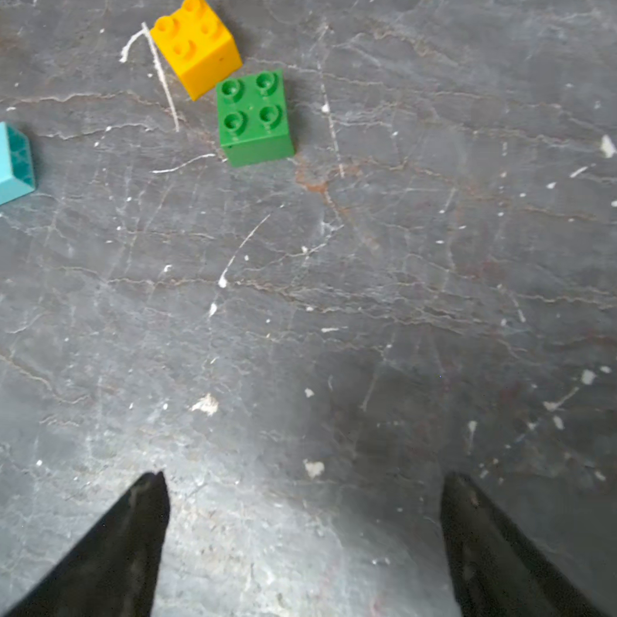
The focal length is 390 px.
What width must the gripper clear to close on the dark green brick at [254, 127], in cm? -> Around 3.1cm across.
